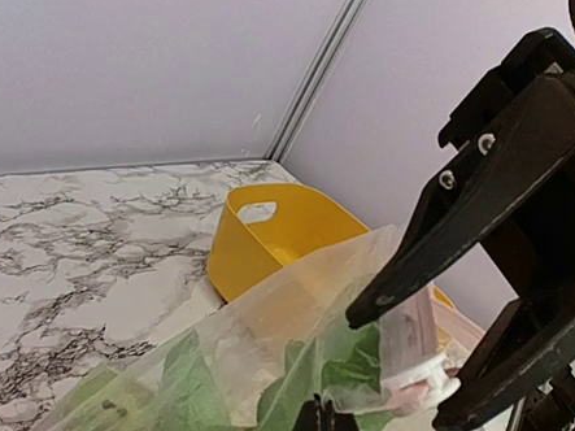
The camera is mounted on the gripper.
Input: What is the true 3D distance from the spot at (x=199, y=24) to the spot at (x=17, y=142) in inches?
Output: ~13.1 in.
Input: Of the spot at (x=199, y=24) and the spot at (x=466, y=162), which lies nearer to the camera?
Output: The spot at (x=466, y=162).
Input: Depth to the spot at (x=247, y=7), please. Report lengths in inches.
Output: ~27.3 in.
